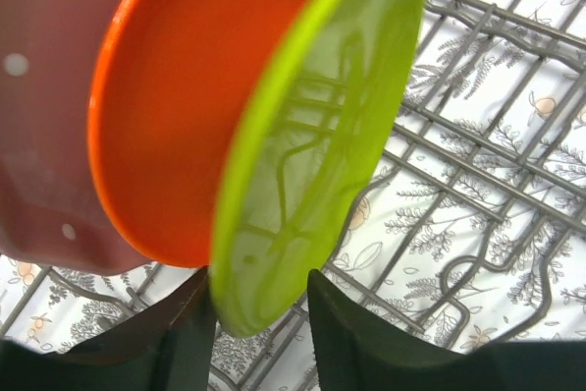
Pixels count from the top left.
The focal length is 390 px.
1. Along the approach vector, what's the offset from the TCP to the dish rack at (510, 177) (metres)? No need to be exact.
Roughly 0.07 metres
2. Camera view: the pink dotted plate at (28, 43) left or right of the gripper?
Left
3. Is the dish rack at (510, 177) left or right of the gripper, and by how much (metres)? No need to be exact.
0.13 metres to the right
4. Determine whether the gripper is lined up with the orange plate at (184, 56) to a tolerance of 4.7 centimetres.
No
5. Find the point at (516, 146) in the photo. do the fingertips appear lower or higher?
Lower
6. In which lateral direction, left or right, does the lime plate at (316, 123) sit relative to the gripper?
Right
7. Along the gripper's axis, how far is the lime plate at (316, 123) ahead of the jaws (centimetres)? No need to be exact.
Roughly 4 centimetres
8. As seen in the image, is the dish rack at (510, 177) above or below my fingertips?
Above
